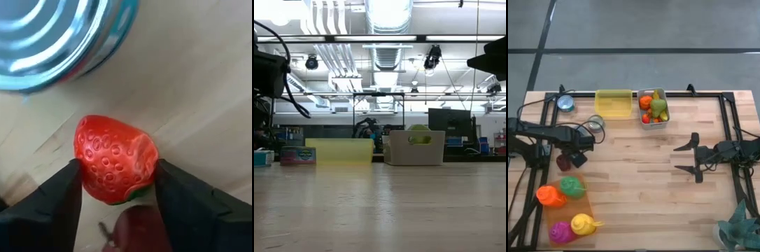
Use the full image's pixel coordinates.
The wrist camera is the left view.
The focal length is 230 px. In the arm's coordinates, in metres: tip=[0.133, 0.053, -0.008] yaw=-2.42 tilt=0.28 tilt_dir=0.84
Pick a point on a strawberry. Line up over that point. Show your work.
Strawberry: at (115, 168)
Where the gripper would land: (120, 167)
Gap right in the picture ≈ 0.000 m
Gap up in the picture ≈ 0.006 m
Picture right, in the arm's axes = (cos(yaw), sin(yaw)) = (cos(-2.42), sin(-2.42)) = (-0.751, -0.661)
Picture up, in the arm's axes = (-sin(yaw), cos(yaw)) = (0.661, -0.751)
Move = gap right × picture right + gap up × picture up = 0.000 × (-0.751, -0.661) + 0.006 × (0.661, -0.751) = (0.004, -0.005) m
Target = tip + move = (0.133, 0.053) + (0.004, -0.005) = (0.137, 0.048) m
Length of the move = √(0.004² + (-0.005)²) = 0.006 m
Lined up before moving (within 0.02 m)? 0.006 < 0.02, so yes
